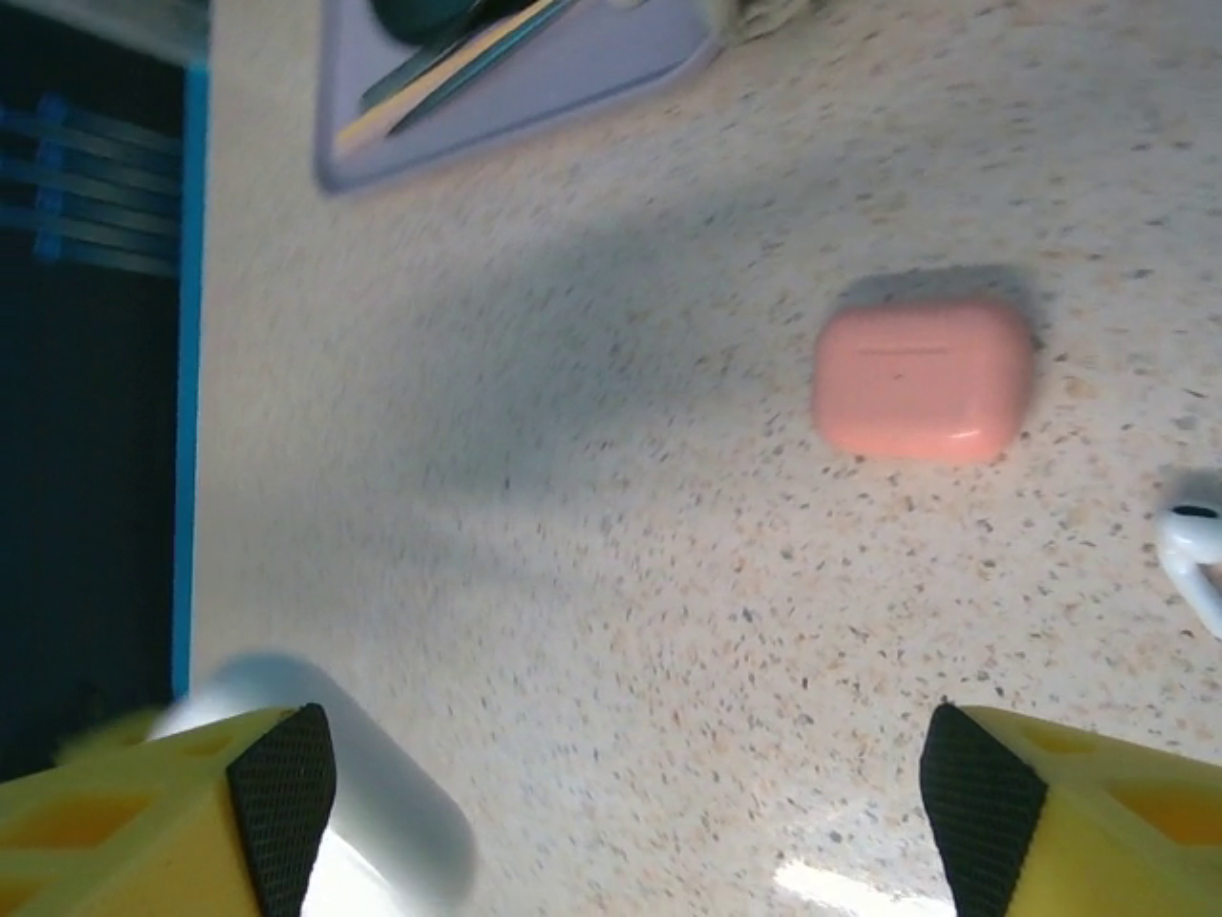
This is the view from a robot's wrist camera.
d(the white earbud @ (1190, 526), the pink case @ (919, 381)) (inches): 3
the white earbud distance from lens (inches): 7
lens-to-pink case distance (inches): 8
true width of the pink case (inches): 2
